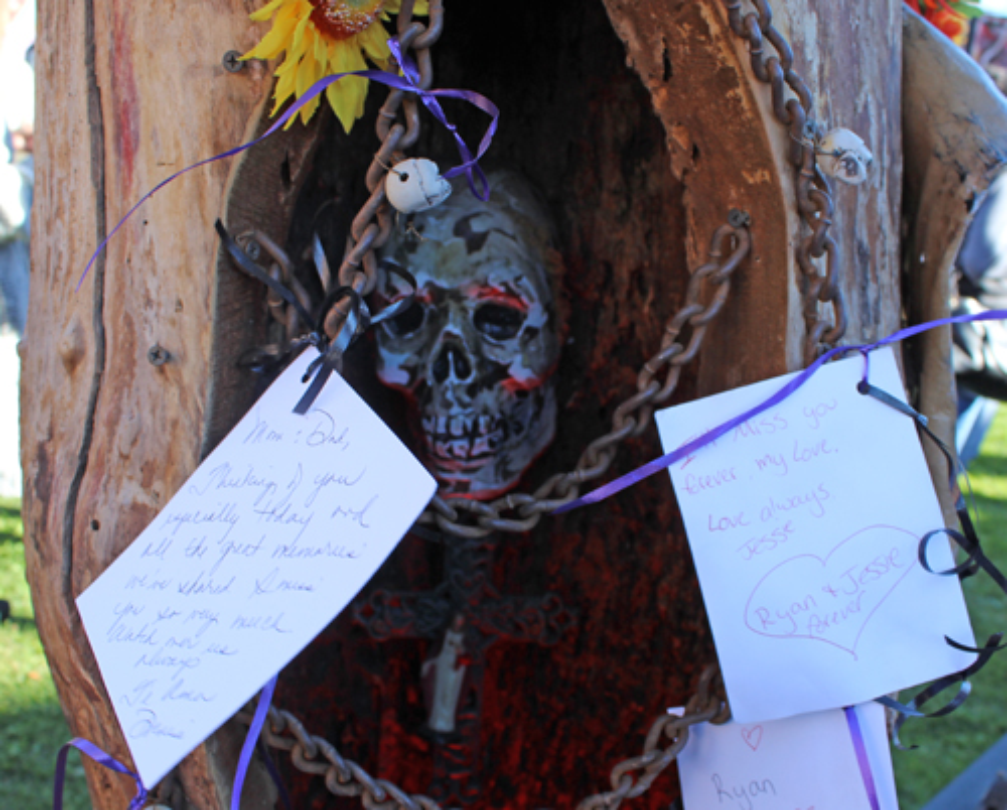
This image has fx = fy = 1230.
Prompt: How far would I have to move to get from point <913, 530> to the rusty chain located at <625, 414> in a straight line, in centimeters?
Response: 11.3 cm

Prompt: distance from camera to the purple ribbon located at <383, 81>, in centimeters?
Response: 41.7 cm

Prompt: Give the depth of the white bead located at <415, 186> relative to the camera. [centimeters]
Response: 42.8 cm

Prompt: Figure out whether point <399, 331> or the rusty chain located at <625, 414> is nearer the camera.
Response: the rusty chain located at <625, 414>

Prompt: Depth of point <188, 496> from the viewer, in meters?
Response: 0.446 m

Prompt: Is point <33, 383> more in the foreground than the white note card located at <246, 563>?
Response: no

